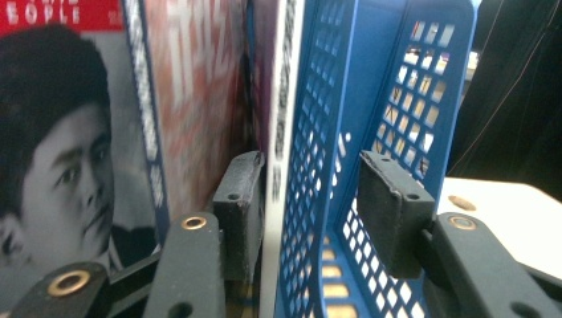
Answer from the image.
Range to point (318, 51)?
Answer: ~0.227 meters.
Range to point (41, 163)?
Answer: ~0.141 meters.
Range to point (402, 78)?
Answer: ~0.257 meters.
